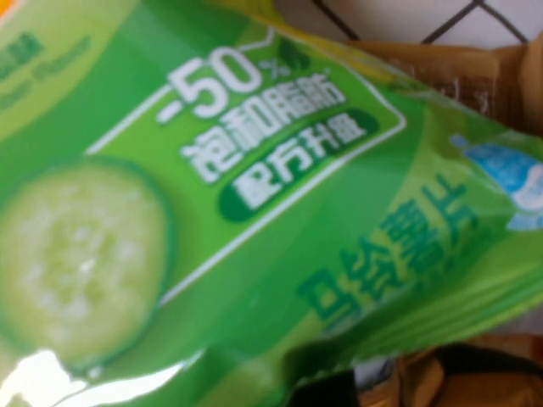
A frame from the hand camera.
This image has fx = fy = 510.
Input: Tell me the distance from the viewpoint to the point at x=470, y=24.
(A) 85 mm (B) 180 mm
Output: (B)
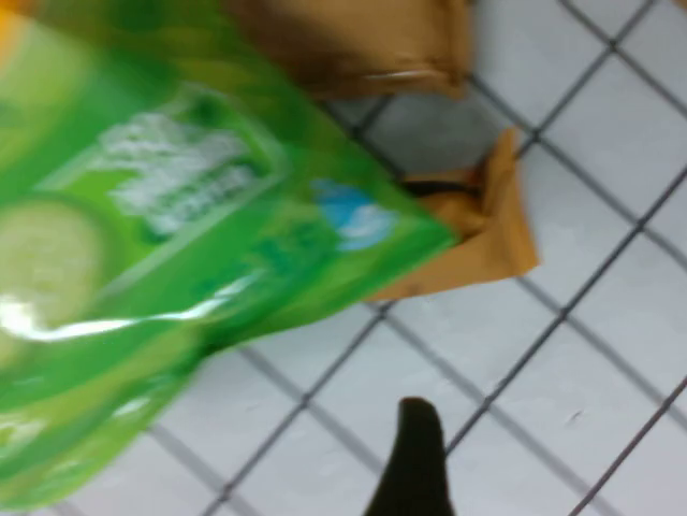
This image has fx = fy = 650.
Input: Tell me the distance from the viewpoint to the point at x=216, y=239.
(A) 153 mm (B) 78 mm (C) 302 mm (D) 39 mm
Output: (A)
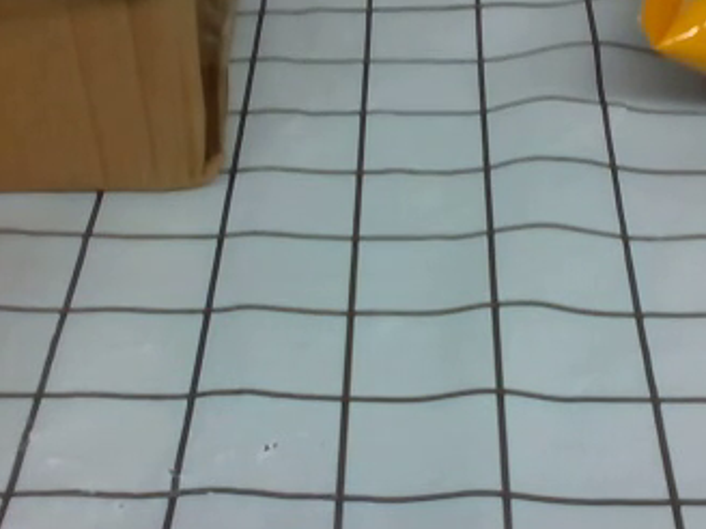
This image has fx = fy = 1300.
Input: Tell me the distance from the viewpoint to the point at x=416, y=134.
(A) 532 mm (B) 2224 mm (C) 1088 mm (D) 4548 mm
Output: (A)
